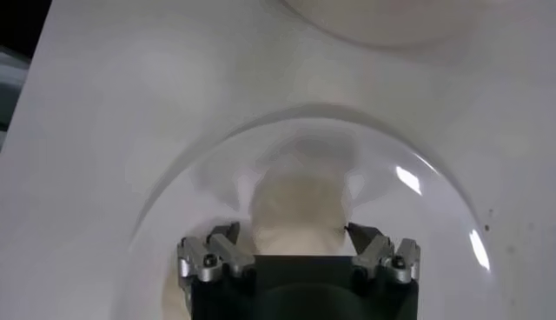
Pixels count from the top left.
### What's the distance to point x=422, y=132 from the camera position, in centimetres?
roughly 28.0 cm

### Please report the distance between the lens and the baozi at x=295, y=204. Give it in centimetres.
roughly 19.9 cm

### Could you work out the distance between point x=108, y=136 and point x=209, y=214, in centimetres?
roughly 11.5 cm

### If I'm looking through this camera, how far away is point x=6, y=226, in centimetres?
roughly 23.2 cm

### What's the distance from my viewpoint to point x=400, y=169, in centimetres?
roughly 25.3 cm

